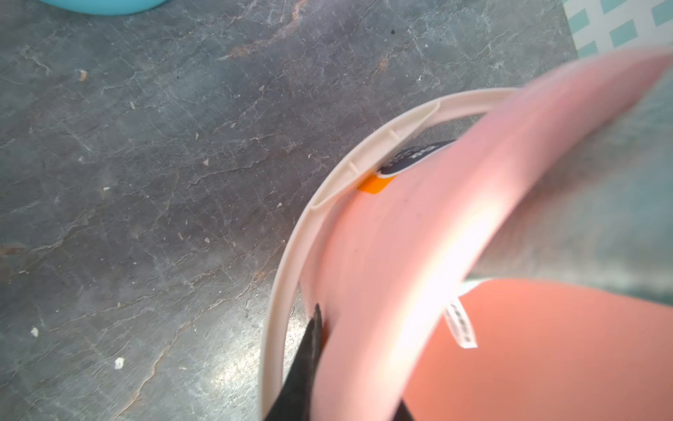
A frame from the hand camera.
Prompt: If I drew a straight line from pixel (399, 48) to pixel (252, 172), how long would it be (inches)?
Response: Roughly 9.4 inches.

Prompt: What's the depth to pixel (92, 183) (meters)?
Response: Roughly 0.192 meters.

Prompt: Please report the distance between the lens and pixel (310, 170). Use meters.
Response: Roughly 0.252 meters.

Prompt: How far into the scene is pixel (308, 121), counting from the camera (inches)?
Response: Roughly 10.1 inches.

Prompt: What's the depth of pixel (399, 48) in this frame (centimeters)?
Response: Roughly 30.4 centimeters.

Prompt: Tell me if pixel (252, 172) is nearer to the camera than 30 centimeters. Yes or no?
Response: Yes.

